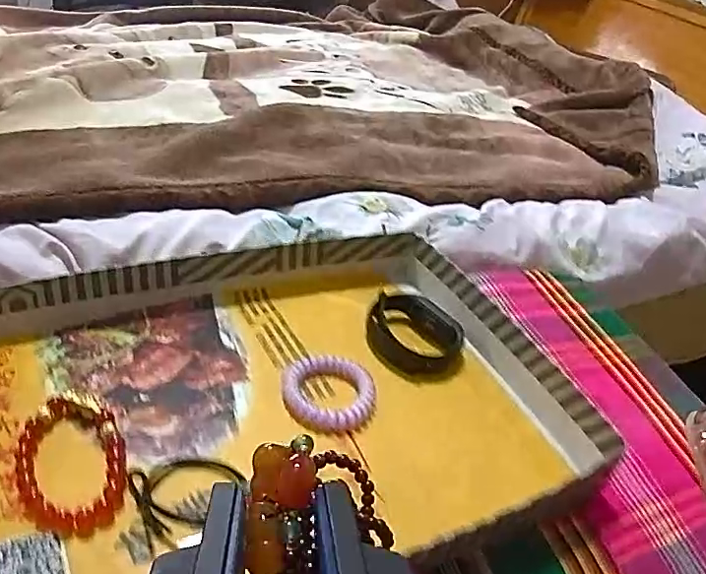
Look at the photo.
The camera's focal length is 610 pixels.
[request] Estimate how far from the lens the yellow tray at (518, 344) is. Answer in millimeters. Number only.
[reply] 361
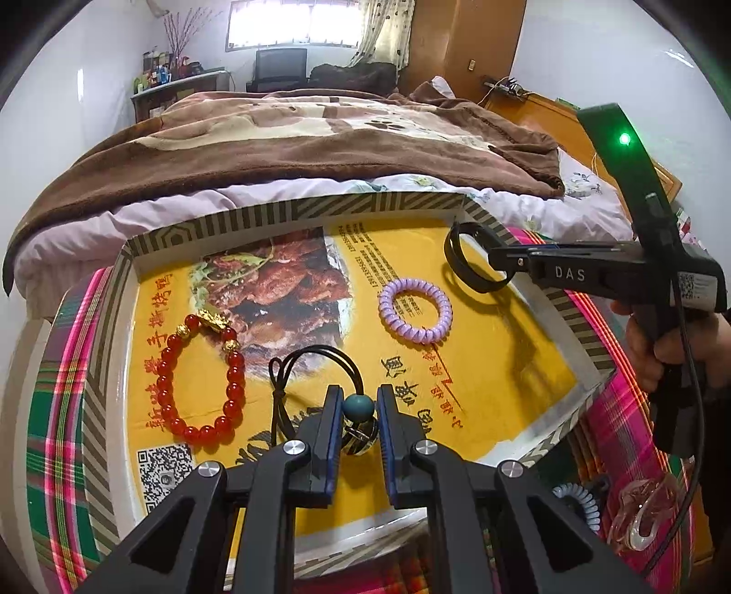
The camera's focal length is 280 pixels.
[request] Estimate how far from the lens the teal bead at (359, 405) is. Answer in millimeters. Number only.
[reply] 111
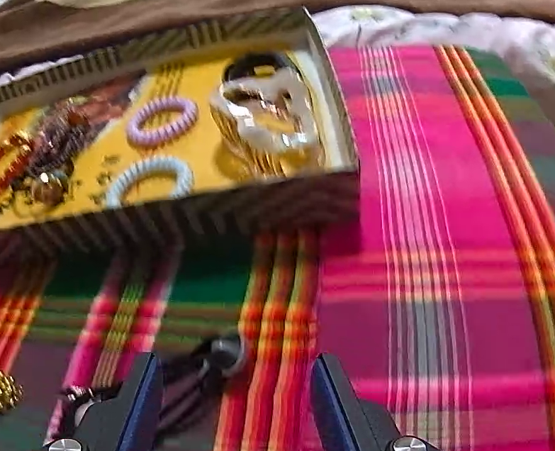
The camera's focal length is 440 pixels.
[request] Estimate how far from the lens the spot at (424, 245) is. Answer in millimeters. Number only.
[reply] 199
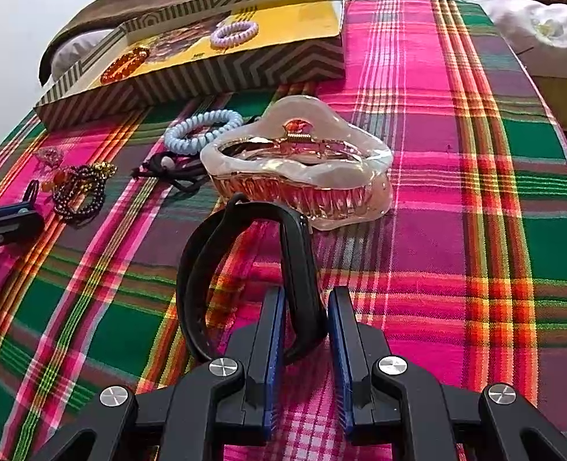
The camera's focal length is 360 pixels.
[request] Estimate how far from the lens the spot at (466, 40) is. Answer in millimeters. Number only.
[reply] 256
